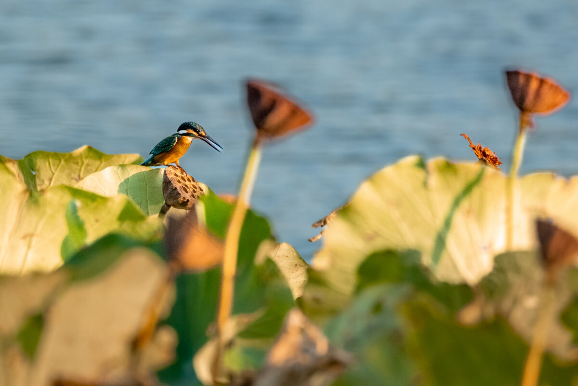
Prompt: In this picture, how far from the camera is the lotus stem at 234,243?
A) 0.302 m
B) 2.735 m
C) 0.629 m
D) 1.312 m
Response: D

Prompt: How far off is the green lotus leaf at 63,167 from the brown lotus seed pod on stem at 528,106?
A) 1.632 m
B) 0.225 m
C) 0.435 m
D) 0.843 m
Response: D

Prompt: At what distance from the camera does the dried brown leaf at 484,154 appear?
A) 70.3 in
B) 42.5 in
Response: A

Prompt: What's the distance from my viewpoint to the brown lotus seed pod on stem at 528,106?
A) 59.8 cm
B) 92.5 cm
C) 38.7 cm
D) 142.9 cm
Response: D

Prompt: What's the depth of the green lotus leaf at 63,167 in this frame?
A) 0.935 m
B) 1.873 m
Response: B

